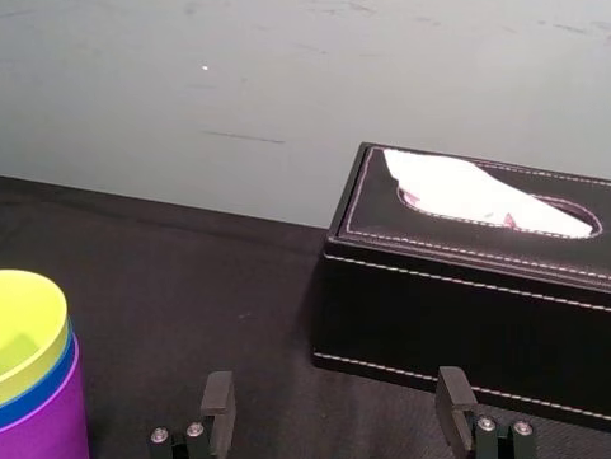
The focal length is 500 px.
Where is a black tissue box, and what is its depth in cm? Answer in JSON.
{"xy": [582, 331], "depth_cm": 24.4}
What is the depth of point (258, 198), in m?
0.736
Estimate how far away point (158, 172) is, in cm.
75.1
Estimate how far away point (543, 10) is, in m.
0.524
